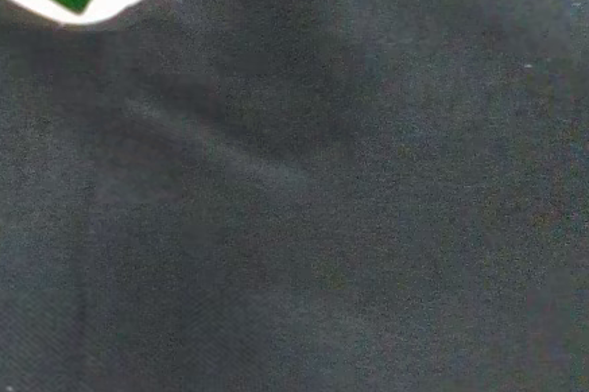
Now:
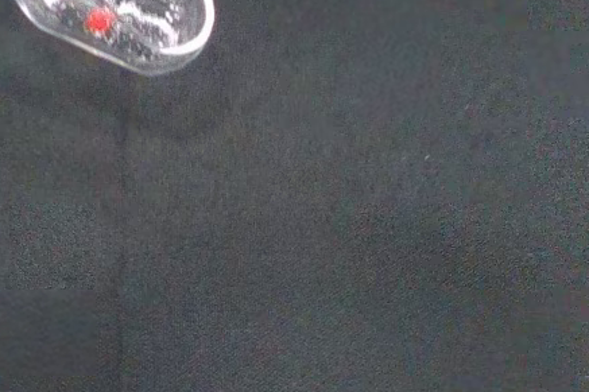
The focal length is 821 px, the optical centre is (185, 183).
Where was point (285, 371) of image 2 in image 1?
[325, 356]
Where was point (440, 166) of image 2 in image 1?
[545, 77]
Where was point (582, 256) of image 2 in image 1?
out of view
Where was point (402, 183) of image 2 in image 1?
[493, 98]
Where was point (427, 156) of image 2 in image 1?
[528, 63]
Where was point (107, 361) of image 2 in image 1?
[62, 334]
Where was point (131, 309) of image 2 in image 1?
[102, 259]
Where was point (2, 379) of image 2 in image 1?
out of view
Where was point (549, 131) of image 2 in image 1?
out of view
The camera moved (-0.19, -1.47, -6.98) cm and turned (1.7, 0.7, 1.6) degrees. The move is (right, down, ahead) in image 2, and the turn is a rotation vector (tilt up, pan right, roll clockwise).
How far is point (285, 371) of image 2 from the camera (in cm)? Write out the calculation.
Same point in image 1: (325, 356)
Lens distortion: small
Without the rotation = (325, 356) rotated by (-1.7, -0.7, -1.6) degrees = (321, 377)
Shift in x = 321 - 285 = 36 px
Pixels from centre = 321 - 185 = 136 px
Depth = (focal length × move right - pixels from centre × move ahead) / shift = (821 × (-0.19) - 136 × (-6.98)) / 36 = (-155.99 - (-949.28)) / 36 = 793.29 / 36 = 22.0 cm
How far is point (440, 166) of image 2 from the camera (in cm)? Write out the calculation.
Same point in image 1: (545, 77)
Lens distortion: small
Without the rotation = (545, 77) rotated by (-1.7, -0.7, -1.6) degrees = (529, 92)
Shift in x = 529 - 440 = 89 px
Pixels from centre = 529 - 185 = 344 px
Depth = (focal length × move right - pixels from centre × move ahead) / shift = (821 × (-0.19) - 344 × (-6.98)) / 89 = (-155.99 - (-2401.12)) / 89 = 2245.13 / 89 = 25.2 cm
